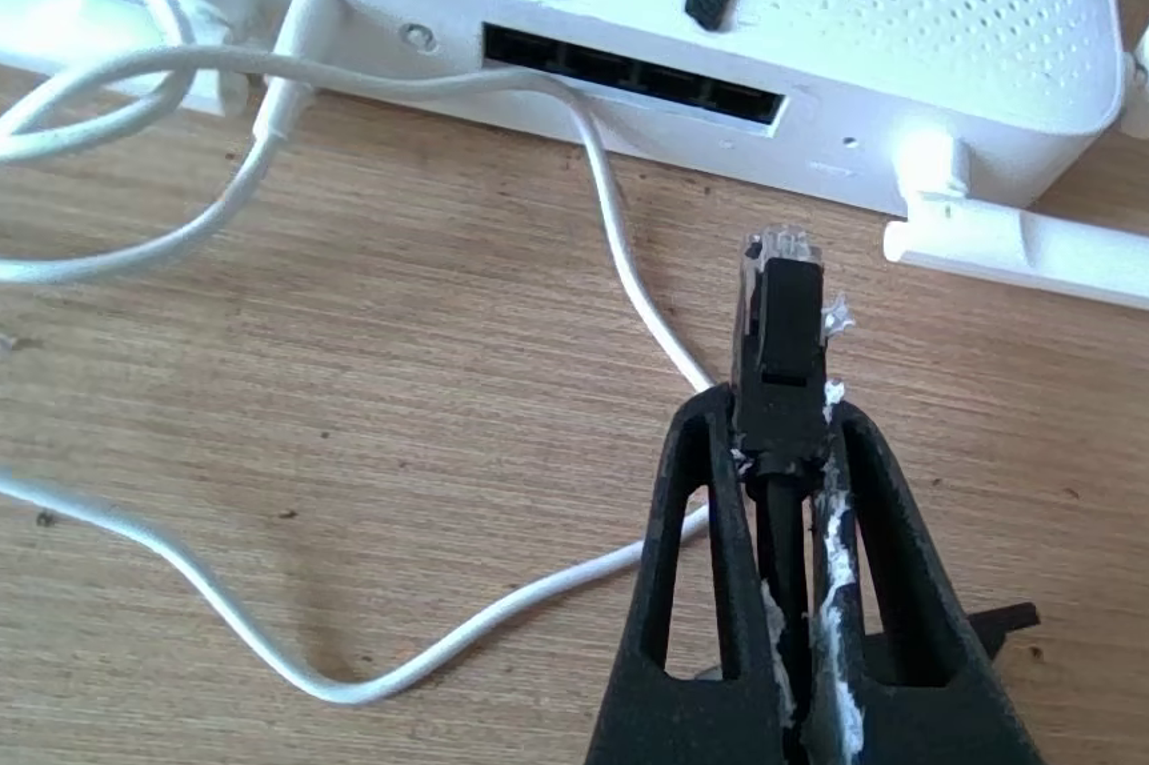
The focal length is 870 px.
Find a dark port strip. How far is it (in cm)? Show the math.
Pixel: (633, 75)
Edge pixels: (483, 40), (776, 110)
Apparent span = √((776 − 483)² + (110 − 40)²) = 301 px
Physical span ≈ 5.5 cm
Distance = focal length × physical span ÷ apparent span = 870 × 5.5 ÷ 301 = 15.9 cm
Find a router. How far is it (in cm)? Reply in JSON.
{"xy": [855, 85], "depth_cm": 15.2}
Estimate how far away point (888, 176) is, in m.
0.174
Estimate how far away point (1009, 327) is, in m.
0.184
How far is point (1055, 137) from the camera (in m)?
0.160
